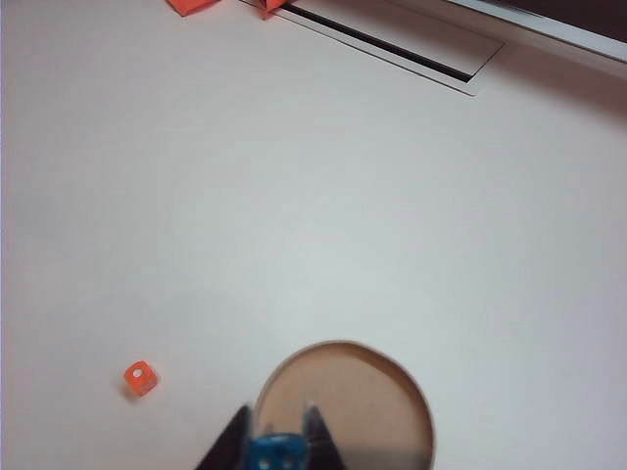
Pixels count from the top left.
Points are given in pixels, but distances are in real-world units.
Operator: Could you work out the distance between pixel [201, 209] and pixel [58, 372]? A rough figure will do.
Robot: 13 cm
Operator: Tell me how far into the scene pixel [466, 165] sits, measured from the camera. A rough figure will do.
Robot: 34 cm
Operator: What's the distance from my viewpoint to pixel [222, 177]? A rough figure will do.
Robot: 32 cm
